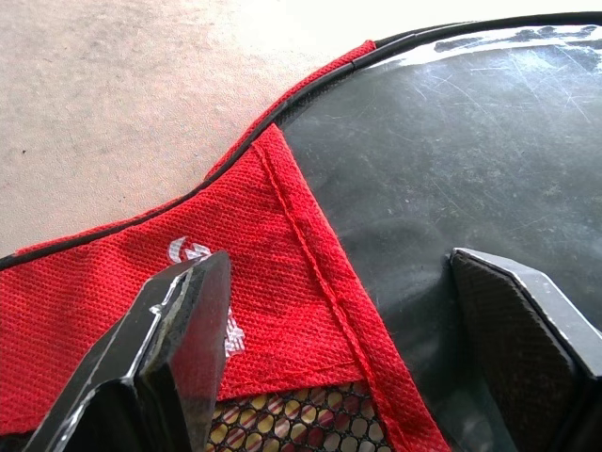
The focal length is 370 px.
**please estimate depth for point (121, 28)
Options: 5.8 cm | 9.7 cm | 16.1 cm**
16.1 cm

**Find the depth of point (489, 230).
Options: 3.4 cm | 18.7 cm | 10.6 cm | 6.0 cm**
10.6 cm

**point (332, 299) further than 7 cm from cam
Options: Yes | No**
Yes

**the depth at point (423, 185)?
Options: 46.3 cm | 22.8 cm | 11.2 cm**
11.2 cm

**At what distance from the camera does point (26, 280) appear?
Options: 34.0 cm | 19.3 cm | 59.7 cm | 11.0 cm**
11.0 cm

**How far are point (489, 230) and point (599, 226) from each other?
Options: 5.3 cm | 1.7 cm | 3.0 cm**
3.0 cm

